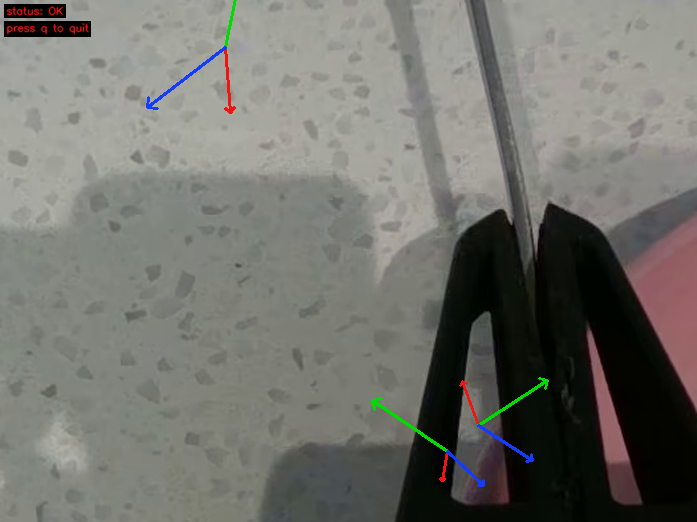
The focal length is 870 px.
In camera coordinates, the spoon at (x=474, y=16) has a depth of 16.3 cm.
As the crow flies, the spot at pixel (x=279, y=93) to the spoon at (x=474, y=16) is 4.0 cm.
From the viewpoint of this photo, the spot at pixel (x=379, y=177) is 15.2 cm away.
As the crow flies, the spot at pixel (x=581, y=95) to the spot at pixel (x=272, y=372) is 7.6 cm.
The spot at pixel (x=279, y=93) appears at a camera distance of 15.7 cm.
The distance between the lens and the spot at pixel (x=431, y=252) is 14.8 cm.
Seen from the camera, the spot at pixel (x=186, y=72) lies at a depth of 15.9 cm.
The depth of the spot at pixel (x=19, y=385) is 14.0 cm.
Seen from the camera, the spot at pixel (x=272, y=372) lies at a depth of 14.1 cm.
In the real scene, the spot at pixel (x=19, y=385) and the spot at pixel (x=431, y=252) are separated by 6.8 cm, point to point.
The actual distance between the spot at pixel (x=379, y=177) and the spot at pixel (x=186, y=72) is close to 3.9 cm.
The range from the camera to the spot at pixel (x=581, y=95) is 15.8 cm.
